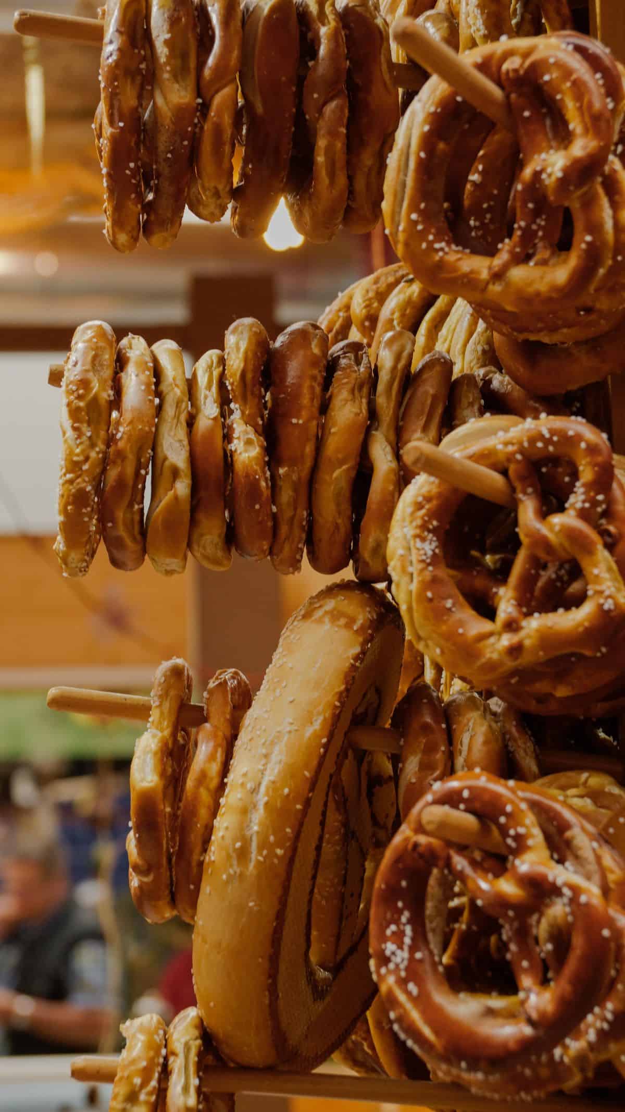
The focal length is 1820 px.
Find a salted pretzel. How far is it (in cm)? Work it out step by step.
Position in the image: (83, 443)
Opposite edges: (74, 574), (95, 320)
Span in pixels = sqrt((95 - 74)^2 + (574 - 320)^2) = 255 px
Actual span ≈ 14.4 cm
Depth = focal length * actual span / span in pixels = 1820 * 14.4 / 255 = 102.8 cm
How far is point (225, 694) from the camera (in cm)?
108.1
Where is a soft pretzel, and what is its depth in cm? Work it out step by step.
Position in the image: (286, 841)
Opposite edges: (250, 1064), (336, 584)
Span in pixels = sqrt((336 - 250)^2 + (1064 - 584)^2) = 488 px
Actual span ≈ 27.0 cm
Depth = focal length * actual span / span in pixels = 1820 * 27.0 / 488 = 100.7 cm
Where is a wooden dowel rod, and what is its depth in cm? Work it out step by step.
Position in the image: (187, 714)
Opposite edges: (50, 697), (400, 741)
Span in pixels = sqrt((400 - 50)^2 + (741 - 697)^2) = 353 px
Actual span ≈ 21.0 cm
Depth = focal length * actual span / span in pixels = 1820 * 21.0 / 353 = 108.3 cm
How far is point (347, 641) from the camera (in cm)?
102.9
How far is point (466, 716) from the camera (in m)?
1.009
